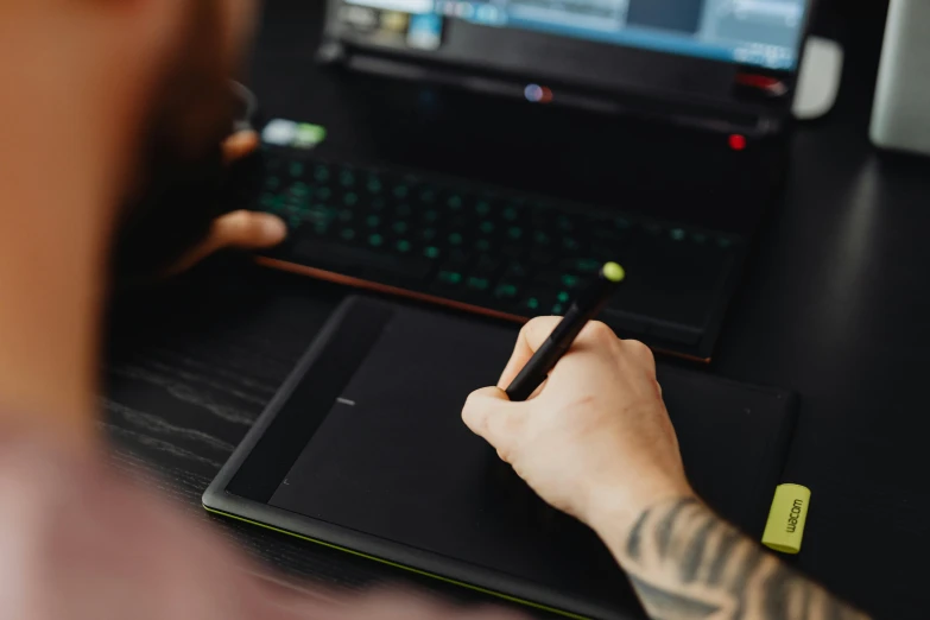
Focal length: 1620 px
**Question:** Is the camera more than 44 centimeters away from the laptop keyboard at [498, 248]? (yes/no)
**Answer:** Yes.

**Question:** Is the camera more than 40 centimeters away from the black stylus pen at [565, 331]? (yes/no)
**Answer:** Yes.

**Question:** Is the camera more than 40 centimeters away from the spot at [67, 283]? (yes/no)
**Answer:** Yes.

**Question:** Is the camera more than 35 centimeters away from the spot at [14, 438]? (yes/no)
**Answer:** Yes.

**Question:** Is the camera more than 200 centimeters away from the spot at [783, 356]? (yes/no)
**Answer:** No.

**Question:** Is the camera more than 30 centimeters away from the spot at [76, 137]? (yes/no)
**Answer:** Yes.

